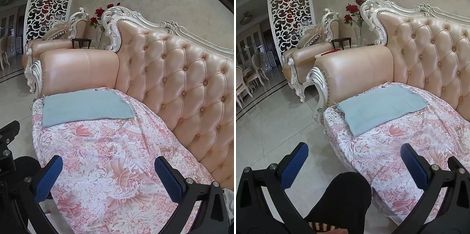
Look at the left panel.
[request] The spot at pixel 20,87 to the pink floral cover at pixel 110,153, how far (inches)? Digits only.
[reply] 73.2
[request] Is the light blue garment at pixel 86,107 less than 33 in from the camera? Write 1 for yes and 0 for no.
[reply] 1
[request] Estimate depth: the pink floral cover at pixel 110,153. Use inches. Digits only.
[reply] 12.3
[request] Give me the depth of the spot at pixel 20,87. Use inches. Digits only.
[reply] 48.2
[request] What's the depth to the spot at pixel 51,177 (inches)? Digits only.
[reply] 2.6
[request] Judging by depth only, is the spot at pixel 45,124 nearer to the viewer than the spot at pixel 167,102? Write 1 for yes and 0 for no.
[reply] 1
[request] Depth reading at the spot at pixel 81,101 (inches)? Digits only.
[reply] 17.3
